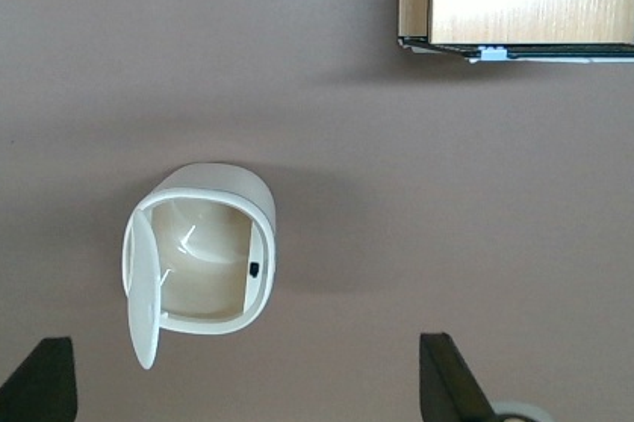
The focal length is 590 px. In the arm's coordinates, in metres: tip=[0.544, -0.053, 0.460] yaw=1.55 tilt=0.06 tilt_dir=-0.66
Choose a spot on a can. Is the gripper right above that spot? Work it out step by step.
Can: pixel (205, 265)
Where the gripper would land: (298, 103)
Gap right in the picture ≈ -0.092 m
Gap up in the picture ≈ -0.151 m
Picture right, in the arm's axes = (cos(yaw), sin(yaw)) = (cos(1.55), sin(1.55)) = (0.021, 1.000)
Picture up, in the arm's axes = (-sin(yaw), cos(yaw)) = (-1.000, 0.021)
Move = gap right × picture right + gap up × picture up = -0.092 × (0.021, 1.000) + (-0.151) × (-1.000, 0.021) = (0.149, -0.095) m
Target = tip + move = (0.544, -0.053) + (0.149, -0.095) = (0.693, -0.148) m
Length of the move = √(0.149² + (-0.095)²) = 0.177 m
Lined up (within 0.02 m)? 0.177 ≥ 0.02, so no
